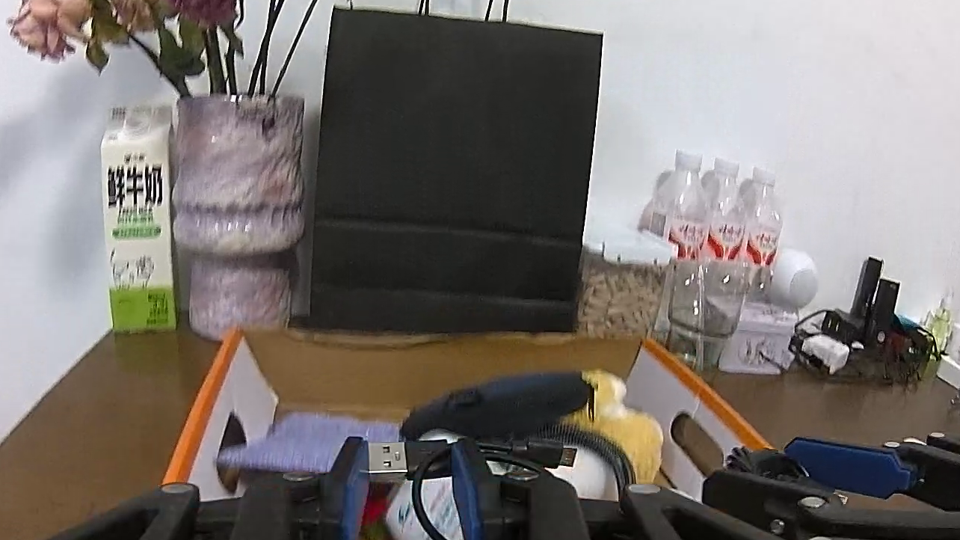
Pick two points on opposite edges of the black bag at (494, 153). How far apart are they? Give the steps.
Actual size ≈ 25.0 cm
Edges: (320, 138), (590, 162)
Size in pixels = √((590 − 320)² + (162 − 138)²) = 271 px
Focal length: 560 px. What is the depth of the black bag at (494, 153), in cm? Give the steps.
Depth = focal length × actual size ÷ size in pixels = 560 × 25.0 ÷ 271 = 51.7 cm
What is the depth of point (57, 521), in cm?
27.8
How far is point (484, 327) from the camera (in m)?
0.549
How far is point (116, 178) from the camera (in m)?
0.491
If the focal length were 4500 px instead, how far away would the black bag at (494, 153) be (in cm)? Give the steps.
Depth = focal length × actual size ÷ size in pixels = 4500 × 25.0 ÷ 271 = 415.1 cm
